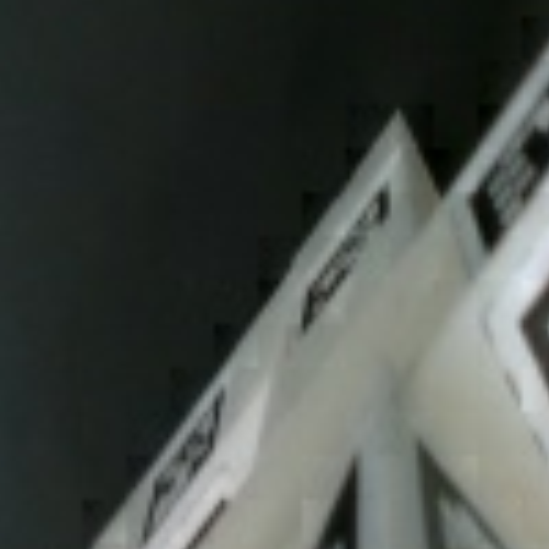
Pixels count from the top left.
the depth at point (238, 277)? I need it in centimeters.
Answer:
Around 20.0 cm.
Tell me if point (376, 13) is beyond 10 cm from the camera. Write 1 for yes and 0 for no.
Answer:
1
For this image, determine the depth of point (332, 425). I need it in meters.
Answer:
The depth is 0.114 m.
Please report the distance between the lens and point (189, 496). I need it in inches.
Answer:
Roughly 7.0 in.
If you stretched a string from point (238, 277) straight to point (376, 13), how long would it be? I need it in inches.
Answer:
Roughly 1.8 in.
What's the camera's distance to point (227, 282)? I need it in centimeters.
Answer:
Estimated at 20.0 cm.
